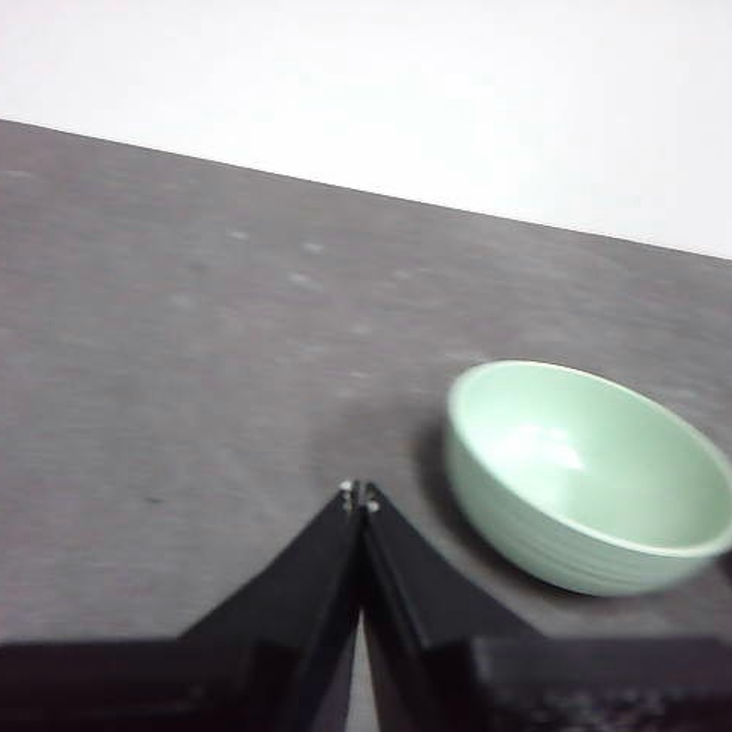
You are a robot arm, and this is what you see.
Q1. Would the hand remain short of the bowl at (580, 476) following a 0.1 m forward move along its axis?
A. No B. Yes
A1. B.

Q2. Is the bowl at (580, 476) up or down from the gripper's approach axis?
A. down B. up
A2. A.

